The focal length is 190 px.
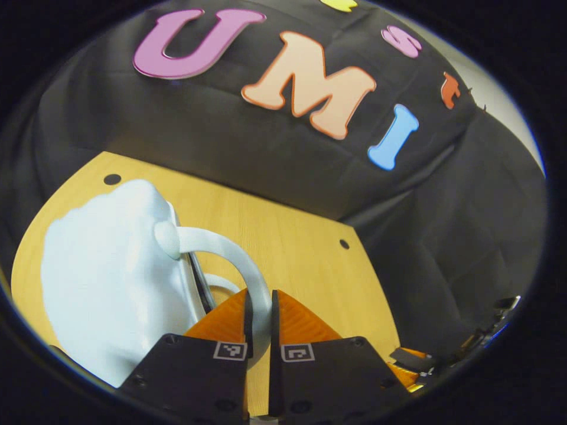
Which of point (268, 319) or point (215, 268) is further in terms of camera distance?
point (215, 268)

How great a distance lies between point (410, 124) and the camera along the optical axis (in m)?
0.485

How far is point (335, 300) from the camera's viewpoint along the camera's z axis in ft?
1.507

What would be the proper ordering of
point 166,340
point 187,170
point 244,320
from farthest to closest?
1. point 187,170
2. point 244,320
3. point 166,340

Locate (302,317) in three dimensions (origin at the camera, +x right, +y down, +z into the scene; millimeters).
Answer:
(13, 72, 98)

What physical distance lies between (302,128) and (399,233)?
0.654 metres

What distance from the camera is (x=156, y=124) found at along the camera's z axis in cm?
38.2

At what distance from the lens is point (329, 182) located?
63.6 centimetres

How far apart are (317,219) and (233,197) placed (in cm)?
35.3

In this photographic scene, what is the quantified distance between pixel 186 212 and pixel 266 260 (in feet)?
0.818

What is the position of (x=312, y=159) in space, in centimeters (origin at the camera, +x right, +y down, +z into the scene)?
(9.2, -18.7, 55.9)

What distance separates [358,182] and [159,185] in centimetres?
66.4

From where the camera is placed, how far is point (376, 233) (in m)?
0.865

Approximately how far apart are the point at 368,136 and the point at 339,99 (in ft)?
0.584

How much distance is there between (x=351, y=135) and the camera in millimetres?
515

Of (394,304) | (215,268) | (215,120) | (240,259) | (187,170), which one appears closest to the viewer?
(240,259)

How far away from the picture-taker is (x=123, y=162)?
1.415 ft

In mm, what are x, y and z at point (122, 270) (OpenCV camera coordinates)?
(-115, 47, 93)

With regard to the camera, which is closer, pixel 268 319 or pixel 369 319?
pixel 268 319

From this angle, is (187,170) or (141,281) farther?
(187,170)

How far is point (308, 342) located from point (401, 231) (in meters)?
0.841

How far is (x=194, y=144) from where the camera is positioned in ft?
1.511

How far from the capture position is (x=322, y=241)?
652 millimetres
